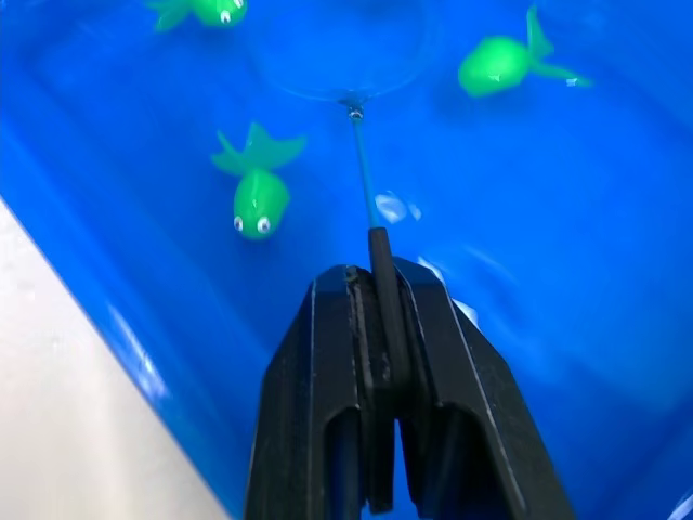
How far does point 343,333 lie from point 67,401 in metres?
0.14

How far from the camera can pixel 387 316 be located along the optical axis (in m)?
0.07

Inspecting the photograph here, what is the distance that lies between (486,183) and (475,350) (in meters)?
0.10

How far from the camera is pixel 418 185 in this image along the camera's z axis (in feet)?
0.50

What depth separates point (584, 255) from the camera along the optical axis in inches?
5.74

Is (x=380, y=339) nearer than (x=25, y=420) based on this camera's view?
Yes

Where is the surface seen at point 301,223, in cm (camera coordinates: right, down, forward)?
(-1.5, -1.2, 14.7)

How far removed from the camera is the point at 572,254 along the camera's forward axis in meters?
0.15

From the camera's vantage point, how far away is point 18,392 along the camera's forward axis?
153mm

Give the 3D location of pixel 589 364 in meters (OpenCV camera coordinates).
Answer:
(0.078, 0.034, 0.134)

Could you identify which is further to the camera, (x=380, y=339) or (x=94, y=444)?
(x=94, y=444)

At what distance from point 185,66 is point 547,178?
14.9 cm

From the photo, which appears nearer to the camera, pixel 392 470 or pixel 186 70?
pixel 392 470

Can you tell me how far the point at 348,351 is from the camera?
61mm

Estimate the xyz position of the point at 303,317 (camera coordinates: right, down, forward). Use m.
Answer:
(-0.007, 0.010, 0.070)

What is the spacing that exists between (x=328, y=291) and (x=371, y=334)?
0.43 inches

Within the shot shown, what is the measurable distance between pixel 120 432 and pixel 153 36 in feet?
0.52

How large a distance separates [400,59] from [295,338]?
5.35 inches

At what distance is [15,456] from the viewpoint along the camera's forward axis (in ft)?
0.48

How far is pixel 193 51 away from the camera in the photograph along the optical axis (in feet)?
0.57

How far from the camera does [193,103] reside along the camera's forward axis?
167 millimetres
